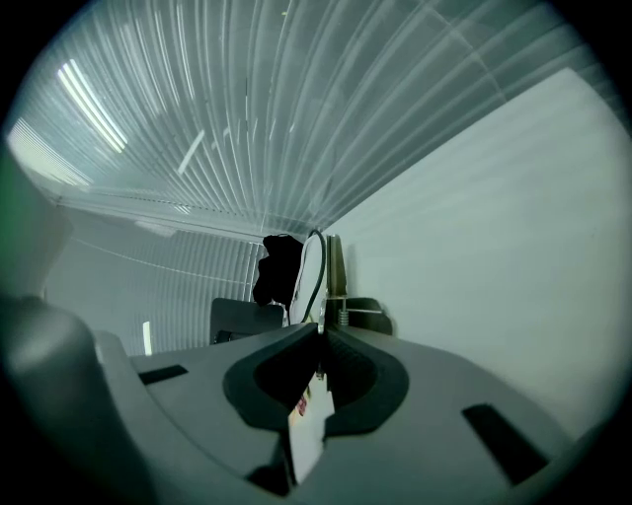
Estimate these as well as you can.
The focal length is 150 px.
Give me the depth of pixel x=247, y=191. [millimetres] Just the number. 264
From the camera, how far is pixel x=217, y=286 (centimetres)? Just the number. 45.2
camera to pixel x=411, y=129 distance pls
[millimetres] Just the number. 108
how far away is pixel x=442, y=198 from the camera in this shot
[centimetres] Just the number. 6.8
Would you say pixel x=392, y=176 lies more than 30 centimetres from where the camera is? No
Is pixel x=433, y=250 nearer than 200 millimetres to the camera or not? Yes
